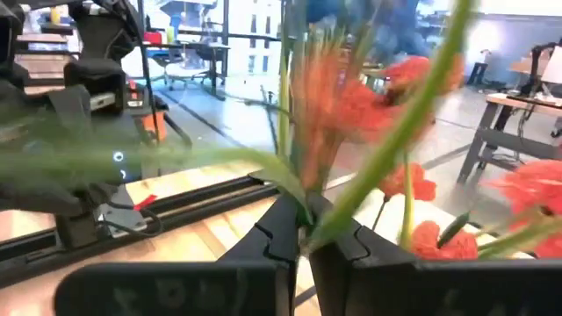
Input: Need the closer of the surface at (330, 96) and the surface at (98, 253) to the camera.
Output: the surface at (330, 96)
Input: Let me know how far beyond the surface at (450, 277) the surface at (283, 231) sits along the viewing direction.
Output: around 3.8 centimetres
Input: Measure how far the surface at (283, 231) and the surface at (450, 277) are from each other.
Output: around 4.3 centimetres
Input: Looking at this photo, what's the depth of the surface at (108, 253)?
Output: around 42.1 centimetres
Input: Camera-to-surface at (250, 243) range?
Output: around 6.5 centimetres
